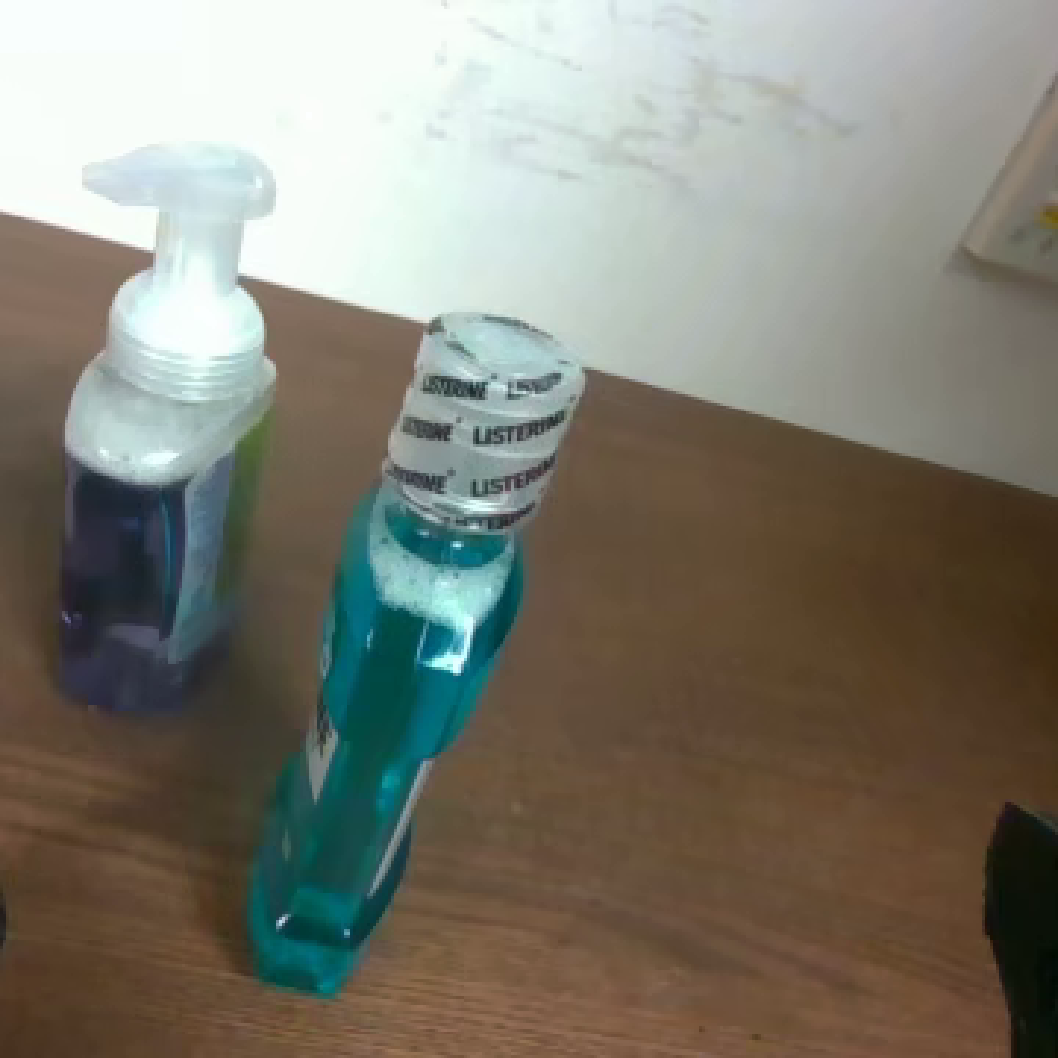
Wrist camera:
will need to grip the mouthwash bottle at (427, 577), how wide is it
[a] 0.017 m
[b] 0.033 m
[c] 0.064 m
b
How far into the scene is the mouthwash bottle at (427, 577), counting from the camera?
[a] 0.179 m
[b] 0.079 m
[c] 0.119 m
a
